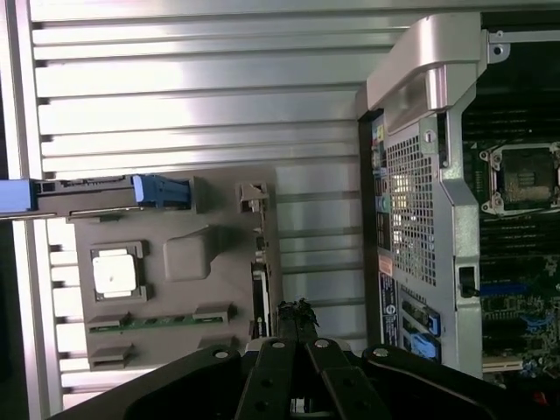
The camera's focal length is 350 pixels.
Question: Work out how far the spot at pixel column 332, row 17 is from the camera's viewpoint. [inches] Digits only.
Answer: 14.6

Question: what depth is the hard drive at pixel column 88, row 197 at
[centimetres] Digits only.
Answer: 22.0

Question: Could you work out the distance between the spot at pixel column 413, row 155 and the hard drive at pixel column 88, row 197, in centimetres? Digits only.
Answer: 23.4

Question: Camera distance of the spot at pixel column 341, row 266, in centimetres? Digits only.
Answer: 38.3

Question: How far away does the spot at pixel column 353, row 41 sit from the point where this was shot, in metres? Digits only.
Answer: 0.373

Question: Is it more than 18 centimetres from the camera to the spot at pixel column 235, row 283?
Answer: yes

